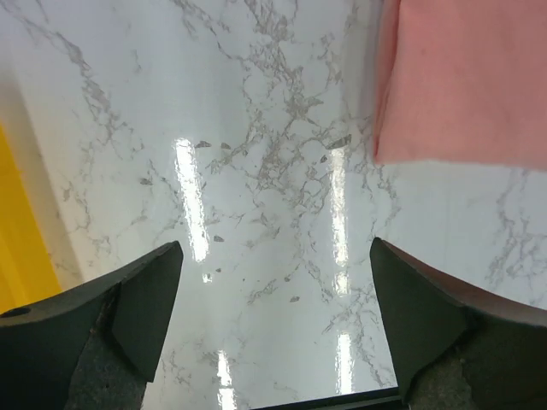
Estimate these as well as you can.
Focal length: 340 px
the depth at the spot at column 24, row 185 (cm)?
29.6 centimeters
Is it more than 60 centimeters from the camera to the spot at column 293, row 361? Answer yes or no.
No
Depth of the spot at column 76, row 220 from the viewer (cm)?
30.9 centimeters
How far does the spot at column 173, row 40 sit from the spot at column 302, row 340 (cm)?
32.4 centimeters
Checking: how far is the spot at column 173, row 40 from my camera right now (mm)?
278 millimeters
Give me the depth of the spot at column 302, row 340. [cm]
37.1 centimeters
